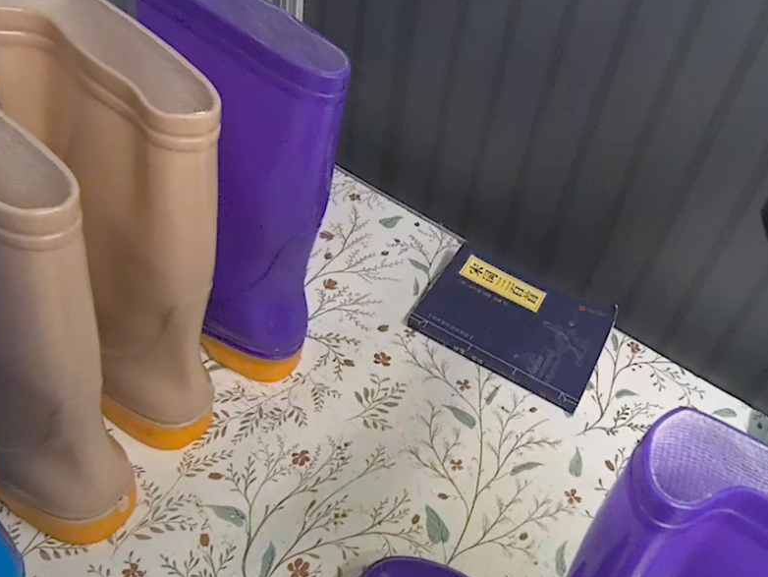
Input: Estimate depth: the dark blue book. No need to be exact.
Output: 67 centimetres
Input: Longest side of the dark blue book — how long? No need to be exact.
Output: 18 centimetres
